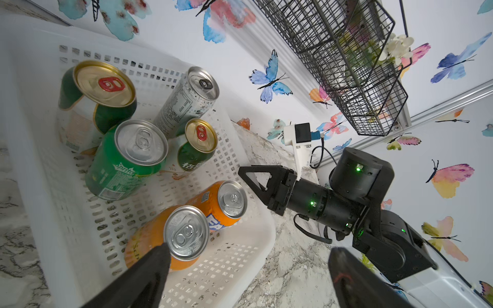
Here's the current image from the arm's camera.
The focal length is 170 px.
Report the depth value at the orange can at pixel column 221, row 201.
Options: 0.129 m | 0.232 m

0.232 m

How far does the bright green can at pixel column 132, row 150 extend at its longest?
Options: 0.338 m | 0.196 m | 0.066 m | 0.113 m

0.113 m

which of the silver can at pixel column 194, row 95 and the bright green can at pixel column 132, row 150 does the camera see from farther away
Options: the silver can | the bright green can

the silver can

